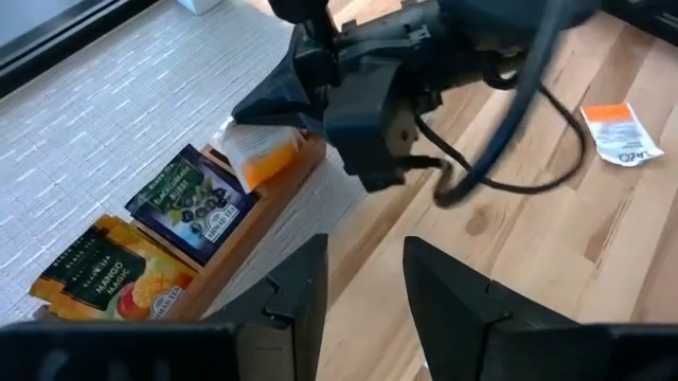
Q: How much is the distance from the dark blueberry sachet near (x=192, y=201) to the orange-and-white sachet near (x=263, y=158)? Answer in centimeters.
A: 6.5 centimetres
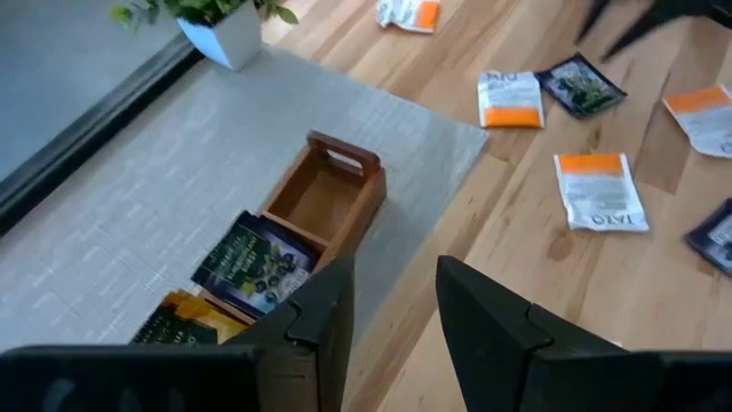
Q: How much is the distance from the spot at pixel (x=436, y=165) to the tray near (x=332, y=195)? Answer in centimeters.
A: 10.9 centimetres
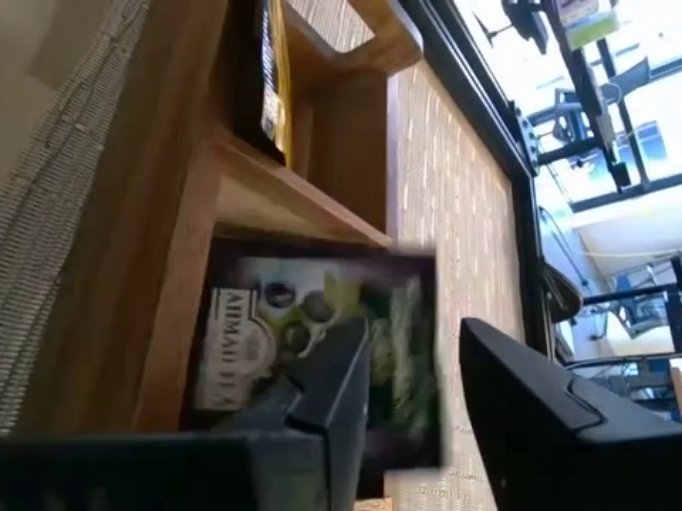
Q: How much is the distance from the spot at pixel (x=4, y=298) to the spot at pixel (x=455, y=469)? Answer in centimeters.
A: 22.4 centimetres
